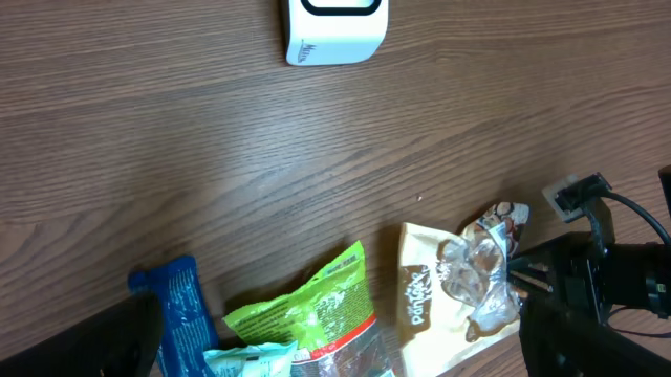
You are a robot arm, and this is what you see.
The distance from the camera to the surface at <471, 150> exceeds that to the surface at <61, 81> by 117 millimetres.
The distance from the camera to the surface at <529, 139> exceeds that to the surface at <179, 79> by 115 millimetres.
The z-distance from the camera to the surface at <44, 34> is 282 millimetres.
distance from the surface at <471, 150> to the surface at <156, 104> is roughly 338 millimetres
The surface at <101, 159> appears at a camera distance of 296 millimetres.
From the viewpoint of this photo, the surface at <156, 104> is 307 millimetres away.
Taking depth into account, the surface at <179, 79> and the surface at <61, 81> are 93 millimetres apart.
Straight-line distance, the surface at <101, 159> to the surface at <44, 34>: 112 millimetres.
